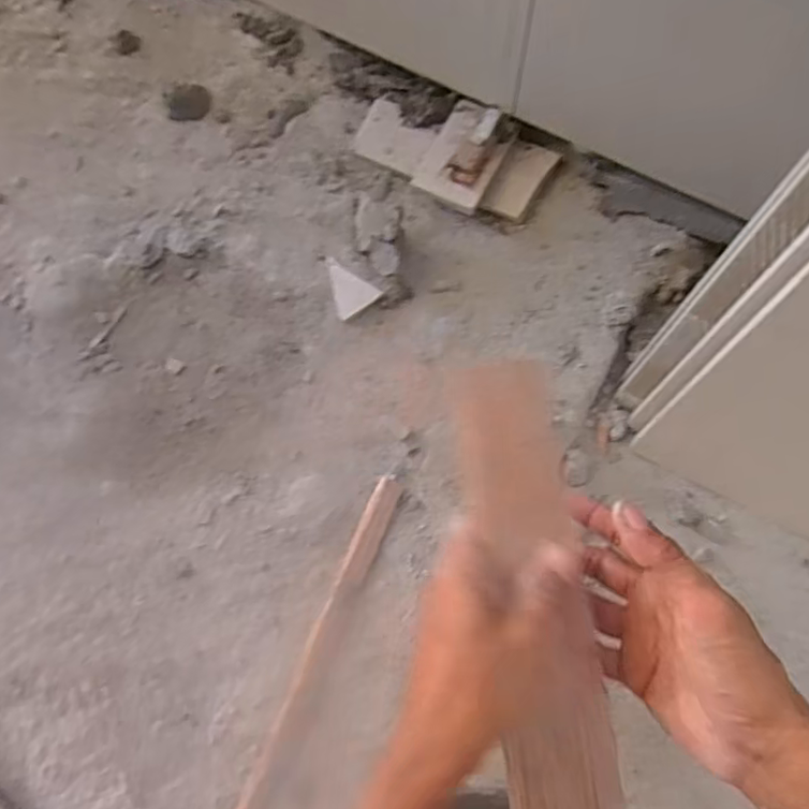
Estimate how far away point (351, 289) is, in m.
0.510
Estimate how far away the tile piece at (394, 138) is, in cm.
54.0
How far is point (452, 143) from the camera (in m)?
0.514
